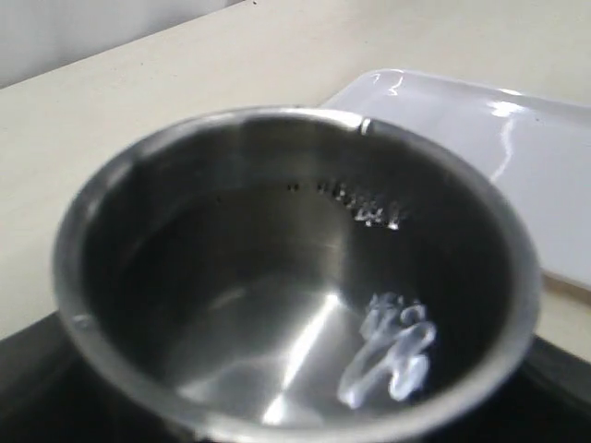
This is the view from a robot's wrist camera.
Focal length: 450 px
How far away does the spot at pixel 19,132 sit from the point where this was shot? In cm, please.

32.1 cm.

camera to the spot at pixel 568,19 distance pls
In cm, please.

53.3 cm.

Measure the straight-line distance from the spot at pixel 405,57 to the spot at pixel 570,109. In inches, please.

6.3 in.

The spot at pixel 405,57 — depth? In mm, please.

438 mm.

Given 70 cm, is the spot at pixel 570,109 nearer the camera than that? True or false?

True.

